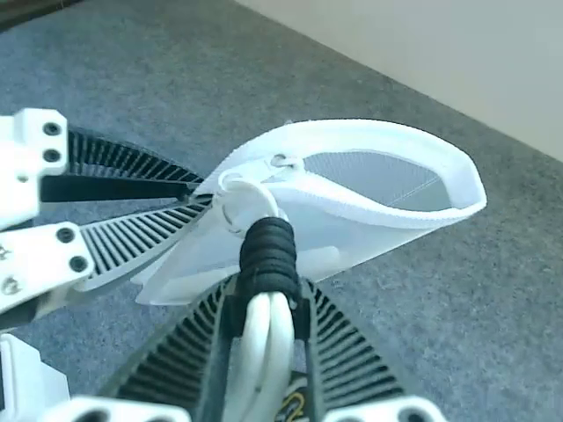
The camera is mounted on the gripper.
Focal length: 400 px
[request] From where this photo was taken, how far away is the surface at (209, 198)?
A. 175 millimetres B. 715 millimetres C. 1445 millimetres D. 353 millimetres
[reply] A
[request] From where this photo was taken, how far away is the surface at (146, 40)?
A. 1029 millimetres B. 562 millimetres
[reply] B
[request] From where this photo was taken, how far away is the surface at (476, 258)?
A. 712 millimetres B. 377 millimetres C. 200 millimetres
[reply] B
